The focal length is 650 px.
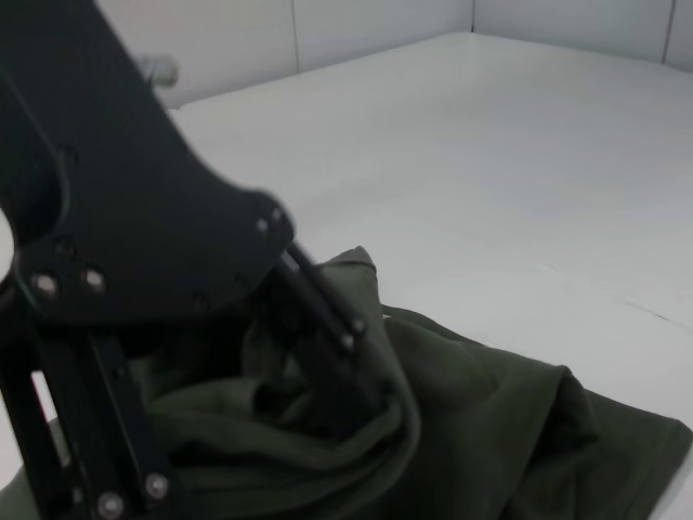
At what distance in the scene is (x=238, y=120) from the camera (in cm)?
85.6

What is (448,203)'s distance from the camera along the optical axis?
0.61 metres

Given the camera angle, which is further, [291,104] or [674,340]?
[291,104]

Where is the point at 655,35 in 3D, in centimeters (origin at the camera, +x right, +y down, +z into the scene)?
(44.6, -33.4, 97.6)

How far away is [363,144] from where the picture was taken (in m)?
0.76

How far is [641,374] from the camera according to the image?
393 mm

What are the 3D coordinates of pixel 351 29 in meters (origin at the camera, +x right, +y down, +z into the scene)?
(-0.003, -0.382, 1.085)

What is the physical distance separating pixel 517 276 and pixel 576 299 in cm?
4.8

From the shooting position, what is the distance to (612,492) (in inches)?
12.35

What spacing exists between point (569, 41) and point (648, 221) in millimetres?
636

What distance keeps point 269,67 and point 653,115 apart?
55.3 centimetres

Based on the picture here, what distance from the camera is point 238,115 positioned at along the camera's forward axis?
874 mm

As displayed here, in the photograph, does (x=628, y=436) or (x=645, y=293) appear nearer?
(x=628, y=436)

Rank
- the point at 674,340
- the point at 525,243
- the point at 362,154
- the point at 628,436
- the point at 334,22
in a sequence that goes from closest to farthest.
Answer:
the point at 628,436 < the point at 674,340 < the point at 525,243 < the point at 362,154 < the point at 334,22

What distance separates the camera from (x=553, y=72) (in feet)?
3.21

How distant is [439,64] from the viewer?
3.462 ft

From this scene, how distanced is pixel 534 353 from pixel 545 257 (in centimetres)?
12.6

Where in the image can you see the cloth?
(487, 412)
